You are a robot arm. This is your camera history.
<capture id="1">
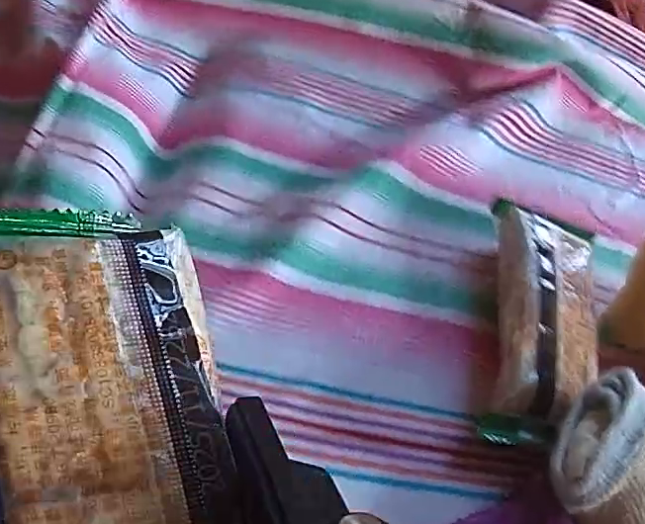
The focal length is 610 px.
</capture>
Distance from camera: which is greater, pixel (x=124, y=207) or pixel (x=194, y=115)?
pixel (x=194, y=115)
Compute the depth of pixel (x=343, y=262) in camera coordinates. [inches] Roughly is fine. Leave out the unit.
10
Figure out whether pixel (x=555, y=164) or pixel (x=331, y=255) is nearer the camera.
pixel (x=331, y=255)
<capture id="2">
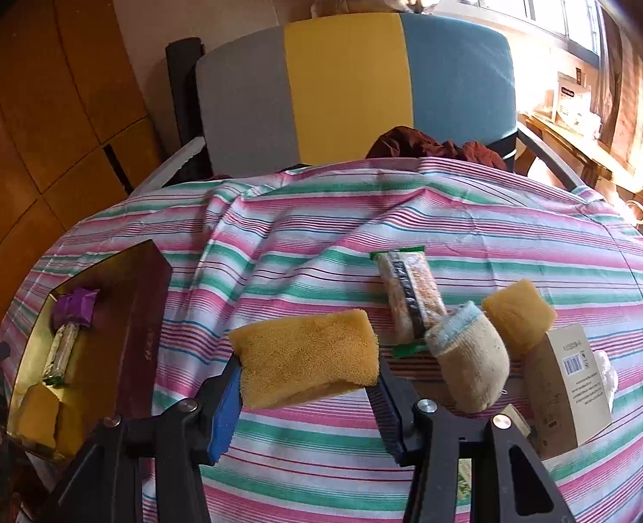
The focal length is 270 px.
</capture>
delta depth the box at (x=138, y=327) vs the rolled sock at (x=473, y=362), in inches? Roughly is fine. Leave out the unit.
2
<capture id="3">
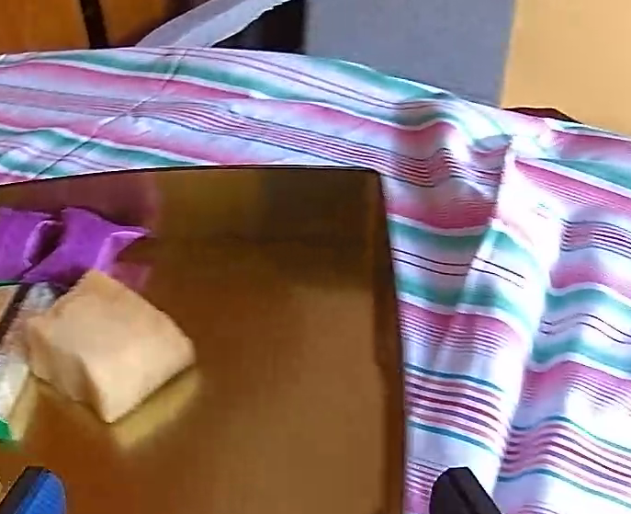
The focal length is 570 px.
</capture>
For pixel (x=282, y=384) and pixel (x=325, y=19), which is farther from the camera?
pixel (x=325, y=19)
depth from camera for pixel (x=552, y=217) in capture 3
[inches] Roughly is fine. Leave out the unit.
15
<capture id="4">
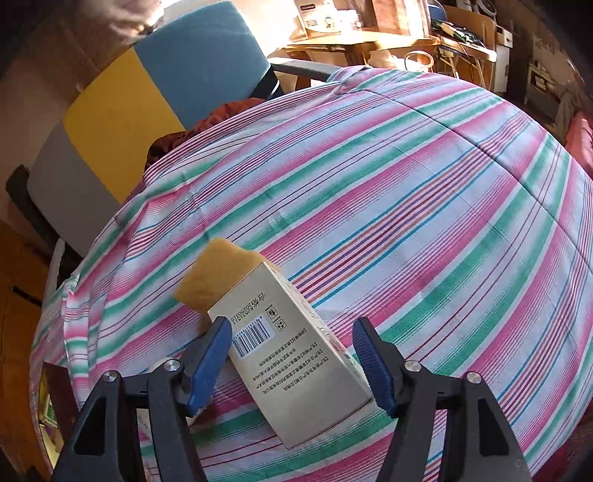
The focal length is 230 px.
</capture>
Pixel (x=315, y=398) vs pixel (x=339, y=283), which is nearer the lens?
pixel (x=315, y=398)
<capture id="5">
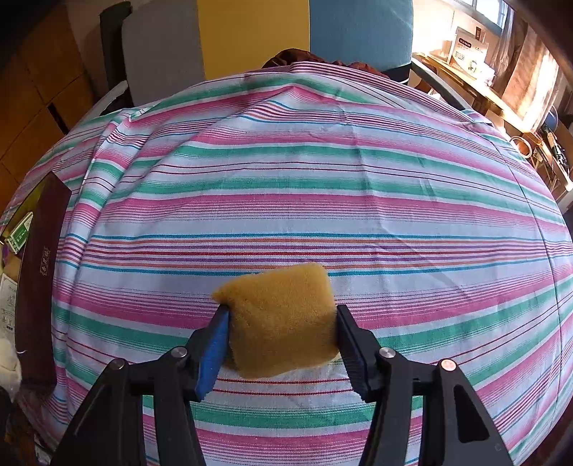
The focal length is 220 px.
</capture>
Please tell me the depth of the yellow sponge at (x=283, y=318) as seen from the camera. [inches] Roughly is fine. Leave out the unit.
4
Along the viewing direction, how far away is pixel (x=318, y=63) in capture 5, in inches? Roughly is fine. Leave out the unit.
10
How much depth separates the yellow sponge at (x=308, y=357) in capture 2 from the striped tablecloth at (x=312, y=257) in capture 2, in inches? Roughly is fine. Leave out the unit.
8
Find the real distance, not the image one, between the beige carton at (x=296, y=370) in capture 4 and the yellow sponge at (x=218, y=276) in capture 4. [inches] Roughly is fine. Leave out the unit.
4
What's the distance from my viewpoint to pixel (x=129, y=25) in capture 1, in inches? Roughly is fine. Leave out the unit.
12
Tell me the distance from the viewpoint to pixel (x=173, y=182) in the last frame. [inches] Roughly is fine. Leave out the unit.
7
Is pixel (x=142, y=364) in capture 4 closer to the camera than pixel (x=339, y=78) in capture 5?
yes
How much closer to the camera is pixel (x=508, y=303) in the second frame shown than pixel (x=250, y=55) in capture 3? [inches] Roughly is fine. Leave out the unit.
13
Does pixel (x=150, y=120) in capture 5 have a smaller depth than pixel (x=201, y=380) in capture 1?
no
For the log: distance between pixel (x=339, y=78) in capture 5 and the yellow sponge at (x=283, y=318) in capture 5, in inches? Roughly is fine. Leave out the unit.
12
